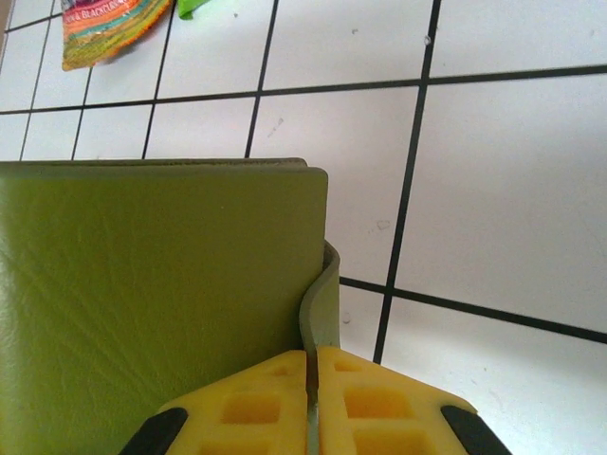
checking depth order, the snack packet located at [105, 24] or the card holder located at [152, 275] nearer the camera? It's the card holder.
Do you think point [548, 262] or point [165, 293] is closer to the camera? Point [165, 293] is the nearer one.
Camera-wise, point [86, 32] or point [478, 332], which is closer? Point [478, 332].
How far away does point [466, 124] sit from the point where this was shot? Approximately 6.5 in.
Is point [541, 248] more remote from the camera than point [102, 32]? Return a boolean. false
I'm wondering how far the snack packet located at [105, 24] is from point [102, 32]. Best guess: 0.3 in.
